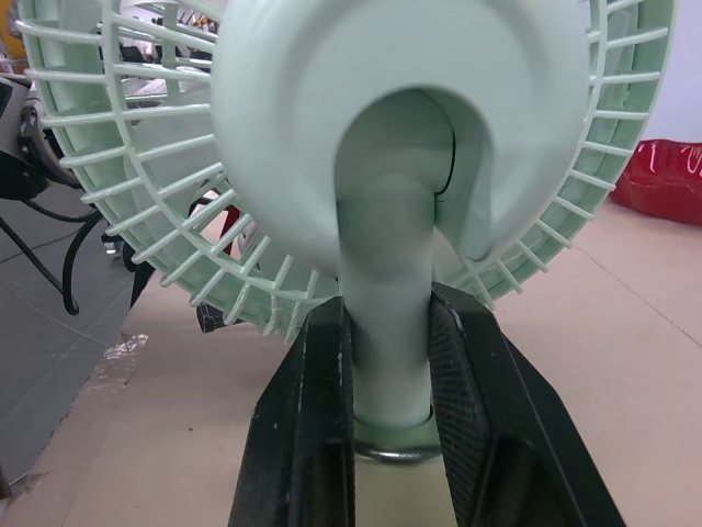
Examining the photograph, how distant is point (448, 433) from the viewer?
7.2 centimetres

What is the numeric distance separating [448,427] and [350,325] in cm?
2.5

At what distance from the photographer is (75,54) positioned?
0.090m

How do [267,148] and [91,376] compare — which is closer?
[267,148]

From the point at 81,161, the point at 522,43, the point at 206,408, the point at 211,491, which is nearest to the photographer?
the point at 522,43

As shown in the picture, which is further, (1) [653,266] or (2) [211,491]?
(1) [653,266]

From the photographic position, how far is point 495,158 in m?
0.062

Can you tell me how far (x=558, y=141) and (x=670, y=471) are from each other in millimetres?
213

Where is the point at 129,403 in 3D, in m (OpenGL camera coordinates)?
(-0.129, -0.080, -0.248)

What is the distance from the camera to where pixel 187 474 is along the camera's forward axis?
0.205 metres

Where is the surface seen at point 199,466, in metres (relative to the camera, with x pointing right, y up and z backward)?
(-0.075, -0.098, -0.209)

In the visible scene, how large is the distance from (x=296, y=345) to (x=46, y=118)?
74 mm

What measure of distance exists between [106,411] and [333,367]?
234 millimetres

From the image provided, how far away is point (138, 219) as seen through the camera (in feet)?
0.320

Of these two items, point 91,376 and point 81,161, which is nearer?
point 81,161

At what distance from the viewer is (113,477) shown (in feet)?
0.675

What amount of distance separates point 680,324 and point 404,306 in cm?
31.0

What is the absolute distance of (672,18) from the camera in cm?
9.4

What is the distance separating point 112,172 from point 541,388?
0.098 metres

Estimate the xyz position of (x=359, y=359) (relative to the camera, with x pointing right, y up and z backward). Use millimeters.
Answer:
(2, -19, -89)

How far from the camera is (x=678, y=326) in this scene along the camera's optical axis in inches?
11.65

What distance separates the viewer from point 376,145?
6.8cm

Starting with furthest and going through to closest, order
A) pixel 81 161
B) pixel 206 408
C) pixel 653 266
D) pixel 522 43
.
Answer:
pixel 653 266, pixel 206 408, pixel 81 161, pixel 522 43
